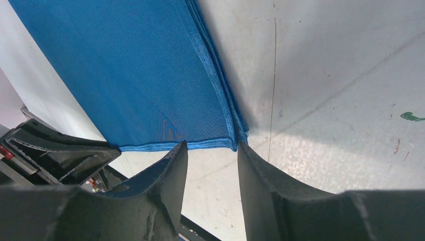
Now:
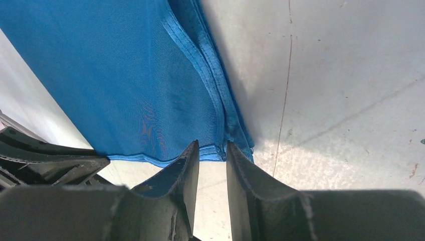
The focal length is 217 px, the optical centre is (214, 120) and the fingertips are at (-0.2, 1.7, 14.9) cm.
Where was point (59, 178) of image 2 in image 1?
[74, 167]
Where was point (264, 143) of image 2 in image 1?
[258, 126]
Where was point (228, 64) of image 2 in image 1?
[221, 50]
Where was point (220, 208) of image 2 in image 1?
[222, 195]
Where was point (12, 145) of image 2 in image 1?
[34, 135]
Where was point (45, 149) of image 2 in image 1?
[63, 139]
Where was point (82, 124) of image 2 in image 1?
[96, 117]
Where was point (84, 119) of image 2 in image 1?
[97, 110]
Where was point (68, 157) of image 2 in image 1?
[83, 147]
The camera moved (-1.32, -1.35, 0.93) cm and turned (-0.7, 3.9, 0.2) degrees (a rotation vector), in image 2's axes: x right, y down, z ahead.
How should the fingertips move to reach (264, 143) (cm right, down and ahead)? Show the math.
In image 1: (258, 126)
Lens distortion: small
With the camera's turn undone = (258, 126) rotated by (0.7, -3.9, -0.2) degrees = (243, 123)
Disparity in x = 243 - 264 = -21 px
Pixels from centre = 243 - 214 = 29 px
Depth = (focal length × move right - pixels from centre × move ahead) / disparity = (217 × (-1.32) - 29 × 0.93) / (-21) = (-286.44 - 26.97) / (-21) = -313.41 / (-21) = 14.9 cm
Right of the camera = (x - centre x) × depth / focal length = (264 - 214) × 14.9 / 217 = 3.4 cm
Down from the camera = (y - centre y) × depth / focal length = (143 - 120) × 14.9 / 217 = 1.6 cm
From the fingertips = (right, down, depth) - fingertips = (3.4, 1.6, 14.9) - (-0.2, 1.7, 14.9) = (3.6, -0.1, 0.0) cm
If I closed now, would that point be between the fingertips? maybe
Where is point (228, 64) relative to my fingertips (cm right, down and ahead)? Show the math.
In image 1: (221, 50)
Lens distortion: small
With the camera's turn undone = (221, 50) rotated by (0.7, -3.9, -0.2) degrees = (206, 47)
Disparity in x = 206 - 228 = -22 px
Pixels from centre = 206 - 214 = -8 px
Depth = (focal length × move right - pixels from centre × move ahead) / disparity = (217 × (-1.32) - (-8) × 0.93) / (-22) = (-286.44 - (-7.44)) / (-22) = -279 / (-22) = 12.7 cm
Right of the camera = (x - centre x) × depth / focal length = (228 - 214) × 12.7 / 217 = 0.8 cm
Down from the camera = (y - centre y) × depth / focal length = (64 - 120) × 12.7 / 217 = -3.3 cm
From the fingertips = (right, down, depth) - fingertips = (0.8, -3.3, 12.7) - (-0.2, 1.7, 14.9) = (1.0, -5.0, -2.2) cm
If I closed now, would that point be between the fingertips? no
